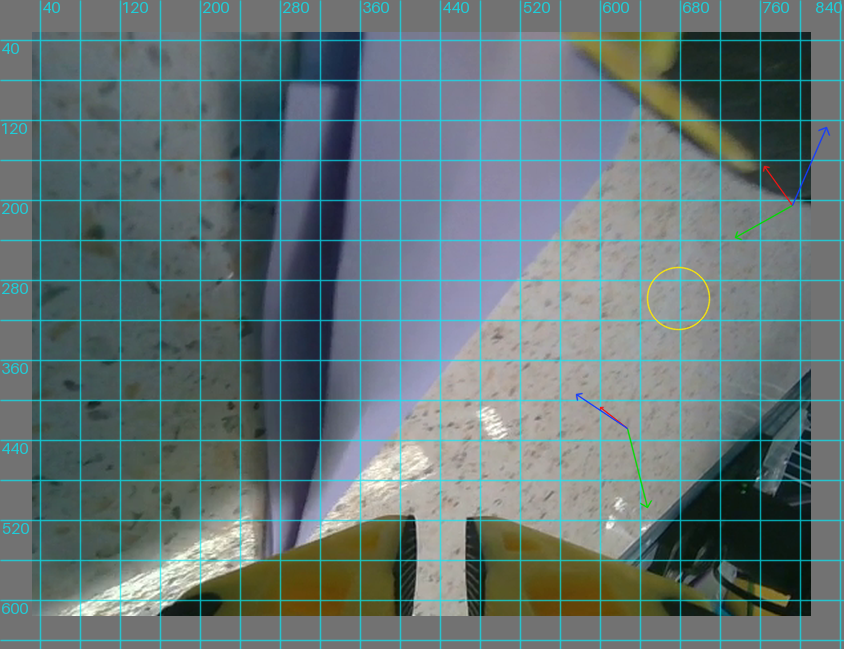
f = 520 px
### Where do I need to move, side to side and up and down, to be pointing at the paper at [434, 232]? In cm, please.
Left by 0.2 centimetres / up by 4.6 centimetres.

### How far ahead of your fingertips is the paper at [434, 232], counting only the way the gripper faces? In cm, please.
3.9 centimetres.

